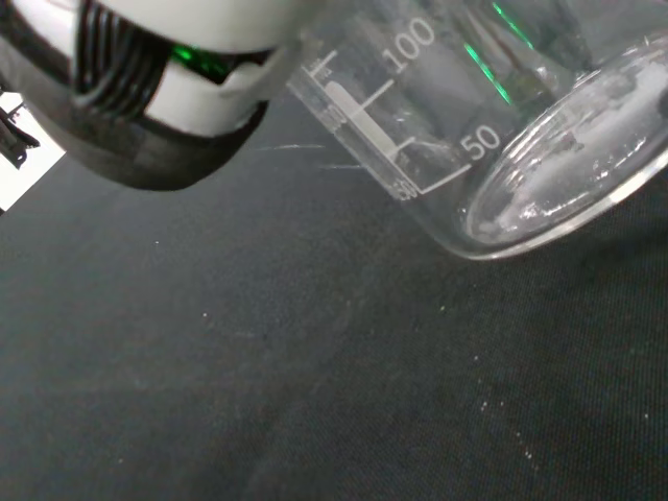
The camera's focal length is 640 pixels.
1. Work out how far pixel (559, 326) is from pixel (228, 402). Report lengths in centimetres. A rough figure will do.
9
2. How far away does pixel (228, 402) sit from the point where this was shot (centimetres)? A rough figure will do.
18
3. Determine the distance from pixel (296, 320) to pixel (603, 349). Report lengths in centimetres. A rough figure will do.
9
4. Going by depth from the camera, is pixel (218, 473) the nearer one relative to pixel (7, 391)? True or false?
true
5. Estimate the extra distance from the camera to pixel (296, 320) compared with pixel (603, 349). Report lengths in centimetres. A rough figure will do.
7
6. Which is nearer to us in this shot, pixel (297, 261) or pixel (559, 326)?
pixel (559, 326)
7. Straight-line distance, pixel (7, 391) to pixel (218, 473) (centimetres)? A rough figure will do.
16
